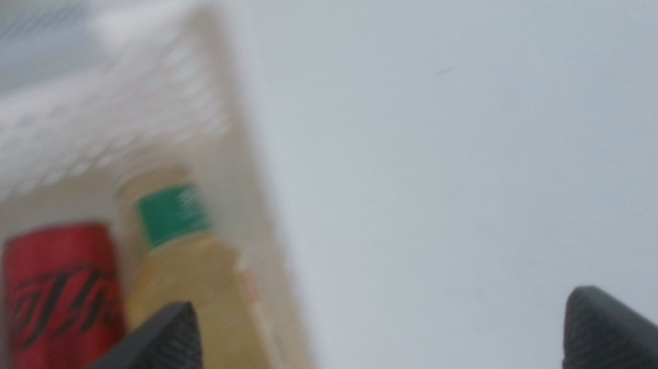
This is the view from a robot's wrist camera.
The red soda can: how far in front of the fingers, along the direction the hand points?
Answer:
14.2 cm.
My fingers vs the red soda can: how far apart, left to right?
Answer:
Left by 14.8 cm.
